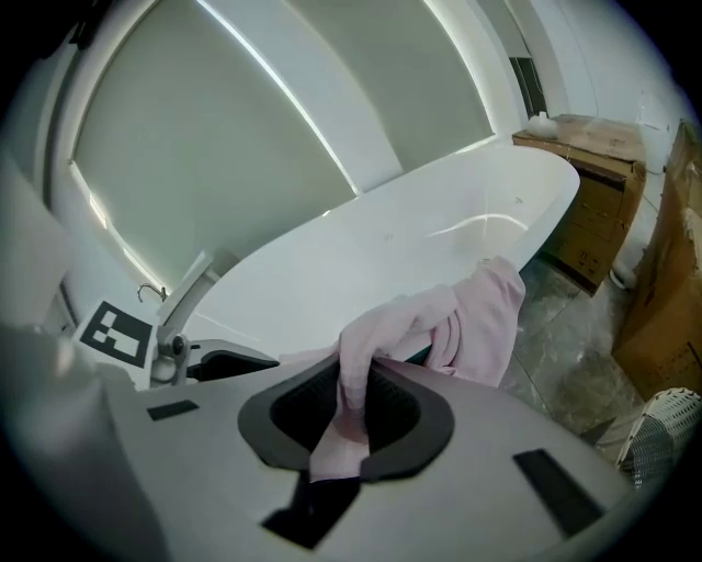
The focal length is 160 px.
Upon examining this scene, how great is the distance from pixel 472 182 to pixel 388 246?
1.480ft

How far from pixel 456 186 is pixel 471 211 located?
126 mm

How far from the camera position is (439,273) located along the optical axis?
2.272ft

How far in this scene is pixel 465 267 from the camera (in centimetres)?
64.2

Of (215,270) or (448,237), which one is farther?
(215,270)

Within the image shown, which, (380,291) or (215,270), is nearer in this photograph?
(380,291)

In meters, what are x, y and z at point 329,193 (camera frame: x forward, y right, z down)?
(0.813, -0.120, -0.426)

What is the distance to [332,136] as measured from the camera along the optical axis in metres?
0.544

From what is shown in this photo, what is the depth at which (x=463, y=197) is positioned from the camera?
1.935 feet

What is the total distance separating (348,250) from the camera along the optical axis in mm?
728

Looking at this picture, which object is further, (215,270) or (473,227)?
(215,270)

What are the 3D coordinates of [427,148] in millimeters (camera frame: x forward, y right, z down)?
(731, 406, -689)

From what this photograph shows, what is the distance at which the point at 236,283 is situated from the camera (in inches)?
22.63

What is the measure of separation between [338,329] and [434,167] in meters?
0.835

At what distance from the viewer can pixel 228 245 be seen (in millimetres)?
868

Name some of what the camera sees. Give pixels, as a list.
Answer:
- cloth (484,318)

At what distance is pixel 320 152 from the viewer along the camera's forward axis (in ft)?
2.267

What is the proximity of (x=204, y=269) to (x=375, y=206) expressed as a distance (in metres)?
0.858
